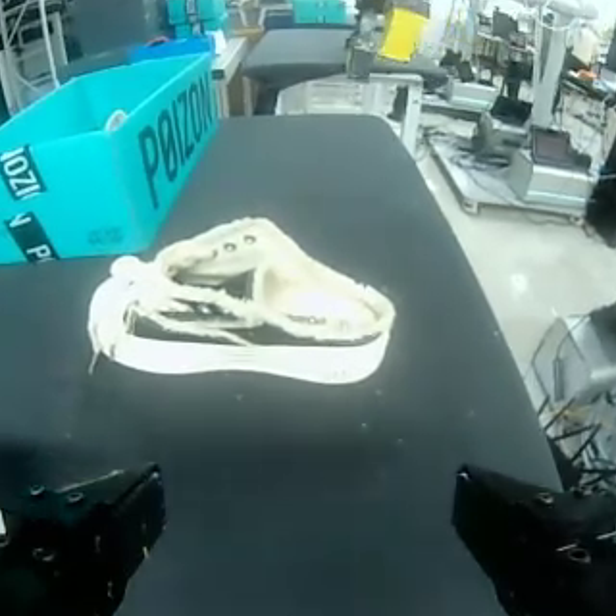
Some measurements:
**In standard image coordinates, is the x value of the shoe greater than half the image width?**
no

**In 'from the camera, the teal shoebox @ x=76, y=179 is on the ___ of the shoe', which option is correct, right or left?**
left

**If your eyes travel down the frame, which of the teal shoebox or the shoe is the final one they meet?**
the shoe

**If the teal shoebox were pushed sideways toward the image's nearest edge, would it go left or right?**
left

